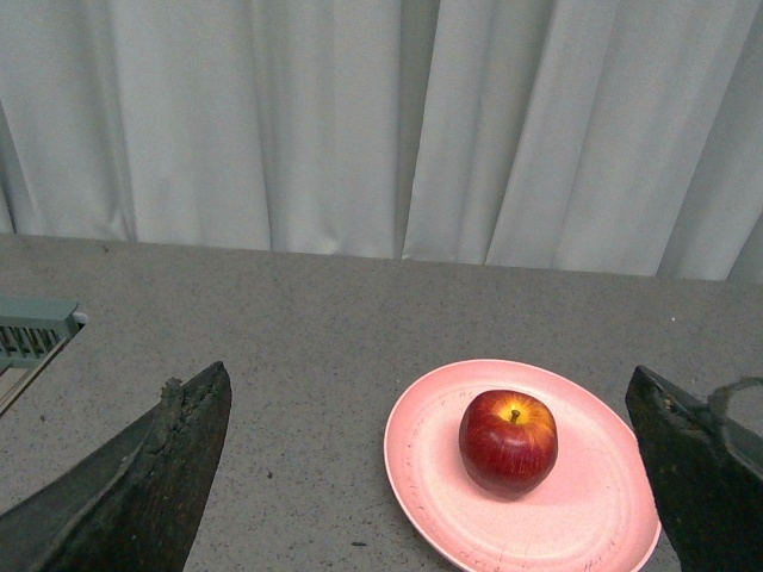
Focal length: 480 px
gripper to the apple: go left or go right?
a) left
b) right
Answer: b
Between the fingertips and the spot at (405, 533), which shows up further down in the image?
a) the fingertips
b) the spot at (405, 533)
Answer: b
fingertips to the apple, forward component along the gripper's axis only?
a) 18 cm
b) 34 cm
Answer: a
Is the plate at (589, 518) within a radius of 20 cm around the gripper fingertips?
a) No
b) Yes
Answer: a
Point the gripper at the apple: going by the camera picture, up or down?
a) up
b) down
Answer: b
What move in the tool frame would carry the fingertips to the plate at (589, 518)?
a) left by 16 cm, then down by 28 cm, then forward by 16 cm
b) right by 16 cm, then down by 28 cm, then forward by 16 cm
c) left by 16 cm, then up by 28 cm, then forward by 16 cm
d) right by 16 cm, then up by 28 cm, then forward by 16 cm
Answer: b
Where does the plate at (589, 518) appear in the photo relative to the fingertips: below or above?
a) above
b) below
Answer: b
